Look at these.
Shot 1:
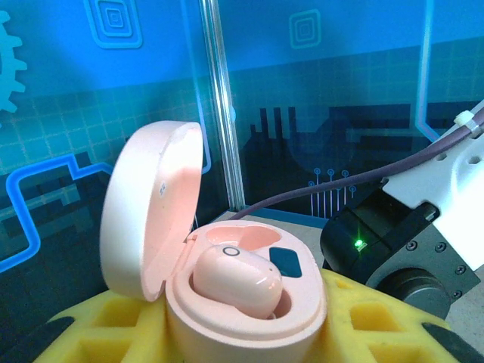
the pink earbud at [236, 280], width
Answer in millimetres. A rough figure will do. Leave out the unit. 14
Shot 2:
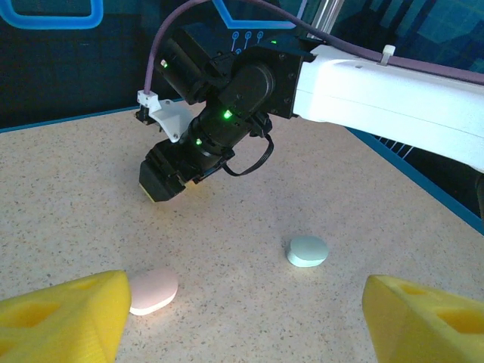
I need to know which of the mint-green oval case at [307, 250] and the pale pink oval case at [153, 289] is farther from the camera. mint-green oval case
